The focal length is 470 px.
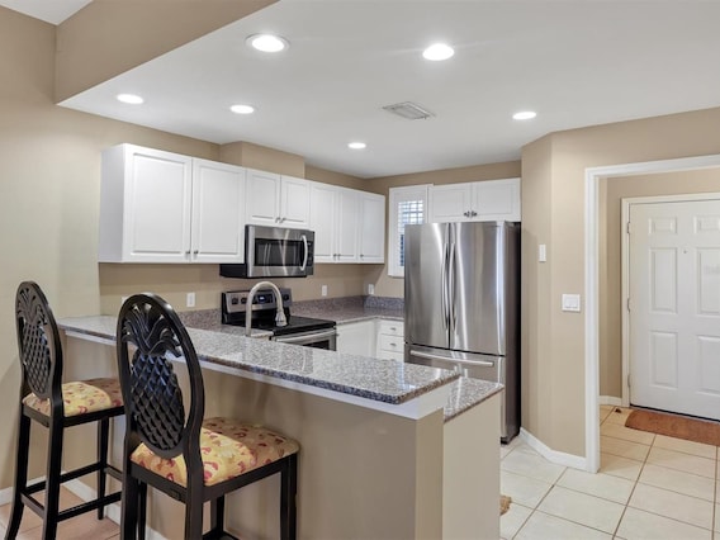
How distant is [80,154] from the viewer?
3011 millimetres

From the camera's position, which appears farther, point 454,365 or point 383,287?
point 383,287

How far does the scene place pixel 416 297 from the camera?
4.12 meters

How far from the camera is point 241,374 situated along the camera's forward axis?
1781mm

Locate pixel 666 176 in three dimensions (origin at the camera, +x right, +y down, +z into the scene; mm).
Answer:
(2929, -893, 4582)

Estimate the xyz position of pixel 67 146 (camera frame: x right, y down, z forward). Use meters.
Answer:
(-1.89, -0.80, 2.95)

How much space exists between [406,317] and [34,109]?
10.3 ft

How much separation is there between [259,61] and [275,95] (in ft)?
1.53

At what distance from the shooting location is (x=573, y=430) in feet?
11.1

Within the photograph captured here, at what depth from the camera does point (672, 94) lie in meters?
2.72

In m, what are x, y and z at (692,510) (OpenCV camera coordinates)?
(1.94, 1.40, 2.80)

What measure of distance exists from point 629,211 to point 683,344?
1.36 metres

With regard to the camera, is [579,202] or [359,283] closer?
[579,202]

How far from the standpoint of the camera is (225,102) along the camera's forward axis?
9.29 feet

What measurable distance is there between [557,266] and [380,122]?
1657mm

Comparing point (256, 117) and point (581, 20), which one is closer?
point (581, 20)

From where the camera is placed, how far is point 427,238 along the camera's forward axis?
160 inches

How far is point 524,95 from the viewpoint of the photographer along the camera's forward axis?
8.92 feet

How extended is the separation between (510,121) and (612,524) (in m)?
2.50

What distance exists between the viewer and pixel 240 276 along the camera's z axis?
378 cm

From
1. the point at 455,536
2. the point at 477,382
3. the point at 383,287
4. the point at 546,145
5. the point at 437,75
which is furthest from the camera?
the point at 383,287

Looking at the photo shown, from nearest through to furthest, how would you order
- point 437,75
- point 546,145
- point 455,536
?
point 455,536 → point 437,75 → point 546,145

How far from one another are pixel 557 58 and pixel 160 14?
1.92 metres
